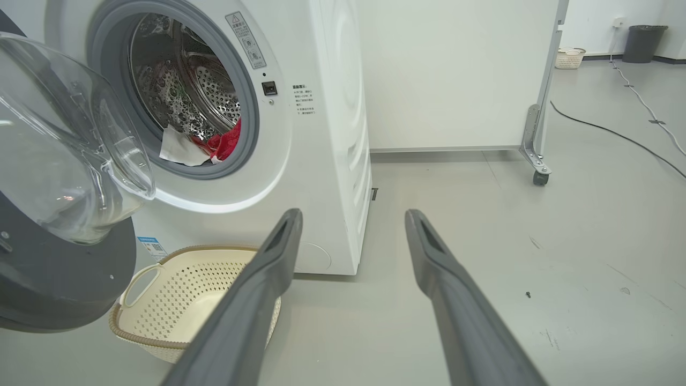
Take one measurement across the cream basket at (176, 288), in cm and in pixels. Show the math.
Real span ≈ 23.1 cm
Edge pixels: (136, 344), (208, 246)
Apparent span = √((208 − 136)² + (344 − 246)²) = 122 px
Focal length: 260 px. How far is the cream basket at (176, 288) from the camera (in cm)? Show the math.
Depth = focal length × real span ÷ apparent span = 260 × 23.1 ÷ 122 = 49.2 cm
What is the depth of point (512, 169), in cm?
91.2
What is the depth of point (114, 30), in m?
0.393
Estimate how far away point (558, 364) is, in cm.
39.8
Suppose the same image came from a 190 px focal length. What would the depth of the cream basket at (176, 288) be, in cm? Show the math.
Depth = focal length × real span ÷ apparent span = 190 × 23.1 ÷ 122 = 36.0 cm
